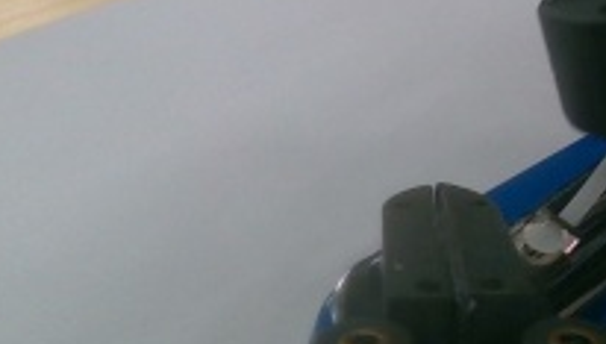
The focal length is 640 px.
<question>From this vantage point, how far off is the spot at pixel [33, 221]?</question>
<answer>0.169m</answer>
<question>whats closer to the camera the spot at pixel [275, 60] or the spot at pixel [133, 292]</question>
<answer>the spot at pixel [133, 292]</answer>
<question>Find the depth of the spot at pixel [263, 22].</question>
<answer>0.234m</answer>
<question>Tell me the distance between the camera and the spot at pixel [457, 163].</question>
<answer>0.175m</answer>
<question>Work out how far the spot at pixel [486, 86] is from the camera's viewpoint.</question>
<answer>0.201m</answer>
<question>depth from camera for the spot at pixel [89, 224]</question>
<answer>0.167m</answer>
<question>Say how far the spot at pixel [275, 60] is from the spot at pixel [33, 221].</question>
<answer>0.090m</answer>
